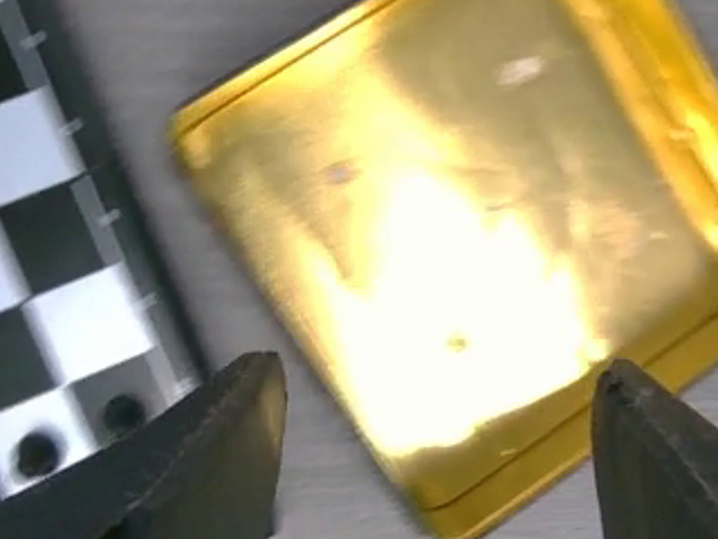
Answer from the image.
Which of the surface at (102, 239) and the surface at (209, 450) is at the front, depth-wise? the surface at (209, 450)
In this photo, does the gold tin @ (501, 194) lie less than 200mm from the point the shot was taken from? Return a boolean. false
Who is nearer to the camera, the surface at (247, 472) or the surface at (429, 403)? the surface at (247, 472)
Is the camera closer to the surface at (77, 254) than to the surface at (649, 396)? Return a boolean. false
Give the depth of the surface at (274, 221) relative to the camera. about 360mm
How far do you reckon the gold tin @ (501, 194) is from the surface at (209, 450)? about 271mm
